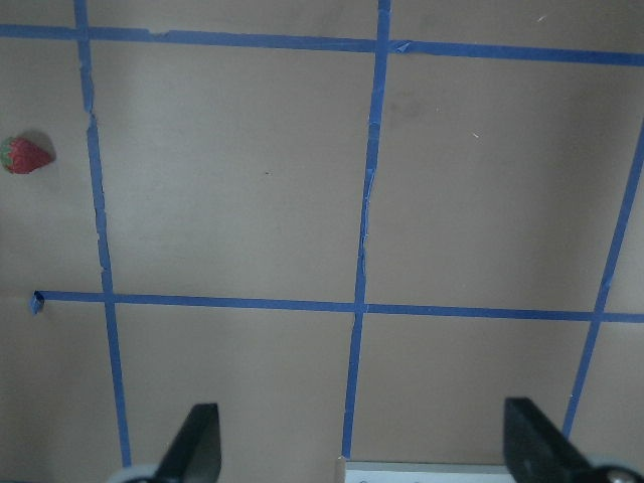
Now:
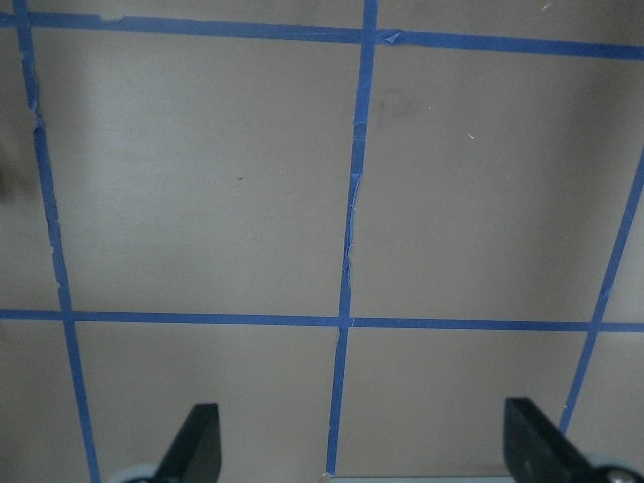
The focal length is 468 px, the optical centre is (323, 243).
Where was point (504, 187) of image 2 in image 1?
[507, 182]
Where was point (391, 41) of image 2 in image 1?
[402, 50]
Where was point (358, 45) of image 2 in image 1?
[373, 54]
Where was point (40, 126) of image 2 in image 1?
[93, 125]
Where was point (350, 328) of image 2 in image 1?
[365, 314]
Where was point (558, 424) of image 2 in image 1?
[564, 415]
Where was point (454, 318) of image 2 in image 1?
[462, 306]
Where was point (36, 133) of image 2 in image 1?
[89, 132]
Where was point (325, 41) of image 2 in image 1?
[343, 50]
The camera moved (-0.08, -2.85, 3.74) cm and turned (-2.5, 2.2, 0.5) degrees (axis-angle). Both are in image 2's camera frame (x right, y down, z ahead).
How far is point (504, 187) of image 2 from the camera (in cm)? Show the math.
Same point in image 1: (507, 182)
Lens distortion: small
Without the rotation = (507, 182) rotated by (2.5, -2.2, -0.5) degrees = (487, 161)
Disparity in y = 161 − 187 = -26 px
Pixels from centre = 161 − 243 = -82 px
Depth = (focal length × move down − pixels from centre × move ahead) / disparity = (468 × (-2.85) − (-82) × 3.74) / (-26) = (-1333.8 − (-306.68)) / (-26) = -1027.12 / (-26) = 39.5 cm
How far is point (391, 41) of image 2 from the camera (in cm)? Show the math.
Same point in image 1: (402, 50)
Lens distortion: small
Without the rotation = (402, 50) rotated by (2.5, -2.2, -0.5) degrees = (383, 26)
Disparity in y = 26 − 41 = -15 px
Pixels from centre = 26 − 243 = -217 px
Depth = (focal length × move down − pixels from centre × move ahead) / disparity = (468 × (-2.85) − (-217) × 3.74) / (-15) = (-1333.8 − (-811.58)) / (-15) = -522.22 / (-15) = 34.8 cm
